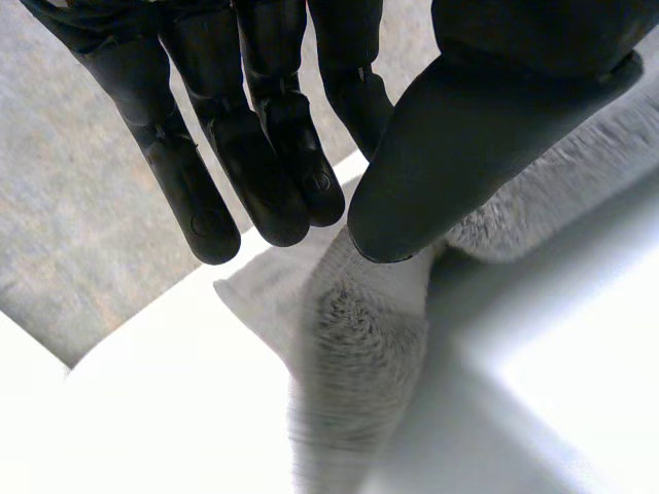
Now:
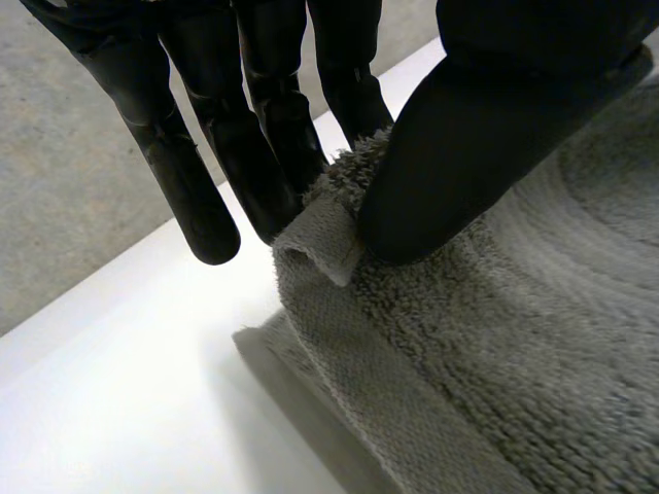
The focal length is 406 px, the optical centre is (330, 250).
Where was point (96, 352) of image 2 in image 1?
[197, 332]
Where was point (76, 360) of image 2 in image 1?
[182, 338]
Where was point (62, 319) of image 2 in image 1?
[171, 307]
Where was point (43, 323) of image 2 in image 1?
[157, 311]
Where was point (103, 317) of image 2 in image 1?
[202, 305]
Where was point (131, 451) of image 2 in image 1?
[223, 403]
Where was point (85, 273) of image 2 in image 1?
[189, 270]
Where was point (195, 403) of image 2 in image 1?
[272, 369]
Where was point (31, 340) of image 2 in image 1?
[148, 324]
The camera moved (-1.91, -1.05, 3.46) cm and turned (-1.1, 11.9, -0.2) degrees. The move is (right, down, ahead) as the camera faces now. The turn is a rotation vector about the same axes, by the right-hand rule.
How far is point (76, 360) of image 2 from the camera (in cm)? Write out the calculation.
Same point in image 1: (182, 338)
Lens distortion: small
Corrected for the turn = (182, 338) rotated by (1.1, -11.9, 0.2) degrees = (78, 338)
Shift in y = 338 - 360 = -22 px
Pixels from centre = 338 - 250 = 88 px
Depth = (focal length * move down - pixels from centre * move ahead) / shift = (406 * (-1.05) - 88 * 3.46) / (-22) = (-426.3 - 304.48) / (-22) = -730.78 / (-22) = 33.2 cm
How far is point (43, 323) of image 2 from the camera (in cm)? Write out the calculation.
Same point in image 1: (157, 311)
Lens distortion: small
Corrected for the turn = (157, 311) rotated by (1.1, -11.9, 0.2) degrees = (46, 309)
Shift in y = 309 - 323 = -14 px
Pixels from centre = 309 - 250 = 59 px
Depth = (focal length * move down - pixels from centre * move ahead) / shift = (406 * (-1.05) - 59 * 3.46) / (-14) = (-426.3 - 204.14) / (-14) = -630.44 / (-14) = 45.0 cm
